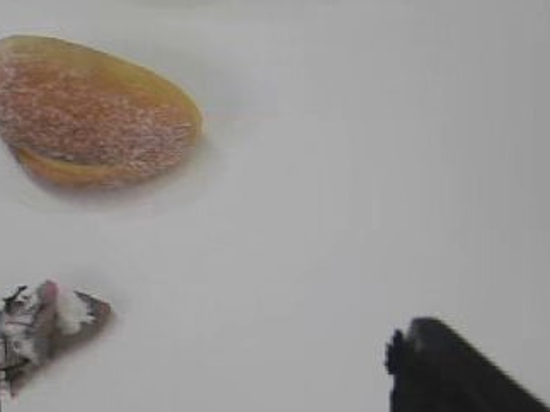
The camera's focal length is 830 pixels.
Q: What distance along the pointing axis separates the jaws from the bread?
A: 9.9 inches
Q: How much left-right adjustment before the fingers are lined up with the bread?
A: 1.7 inches to the left
